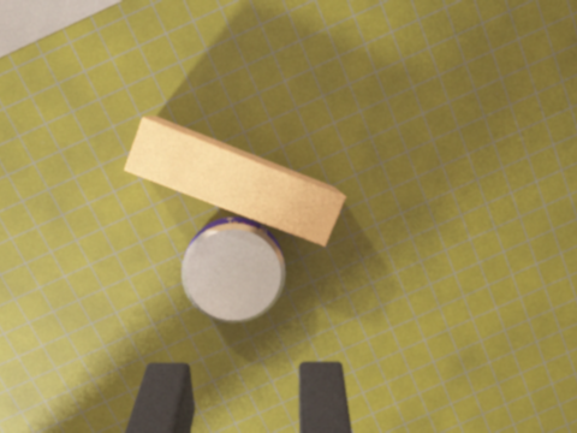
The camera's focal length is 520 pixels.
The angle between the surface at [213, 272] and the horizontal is 0°.
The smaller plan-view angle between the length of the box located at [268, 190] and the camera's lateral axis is 22°.
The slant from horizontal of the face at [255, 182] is 0°.
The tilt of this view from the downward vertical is 12°.
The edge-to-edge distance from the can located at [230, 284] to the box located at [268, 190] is 0.01 meters.
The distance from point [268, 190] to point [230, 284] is 0.09 meters.
